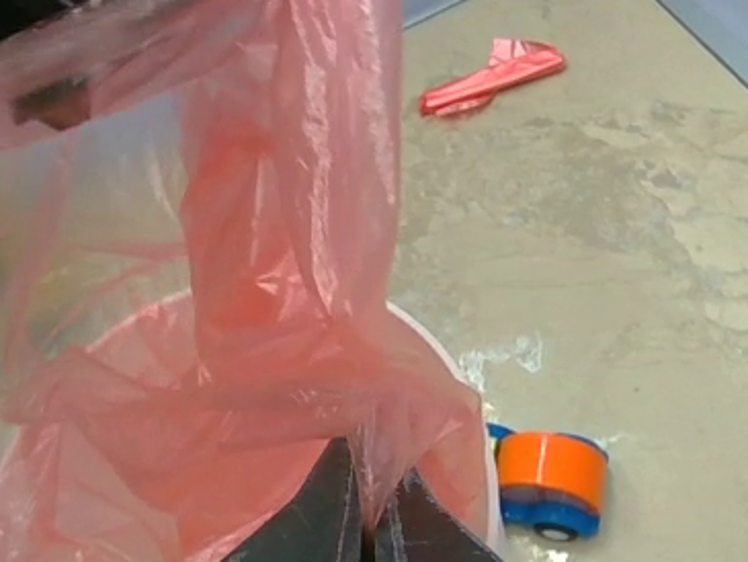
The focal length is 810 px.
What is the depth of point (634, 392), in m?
0.514
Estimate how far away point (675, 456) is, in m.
0.487
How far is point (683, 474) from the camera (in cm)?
48.1
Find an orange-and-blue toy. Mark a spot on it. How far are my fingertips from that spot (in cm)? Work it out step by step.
Where the fingertips would meet: pixel (369, 450), depth ≈ 14.9 cm
Orange-and-blue toy: pixel (550, 472), depth ≈ 44.8 cm
Ahead = object depth - fingertip depth = 44.8 - 14.9 = 29.9 cm
Right of the fingertips ≈ 9.8 cm
Down from the fingertips ≈ 4.9 cm
Straight-line distance = √(ahead² + right² + down²) = √(29.9² + 9.8² + 4.9²) = 31.8 cm
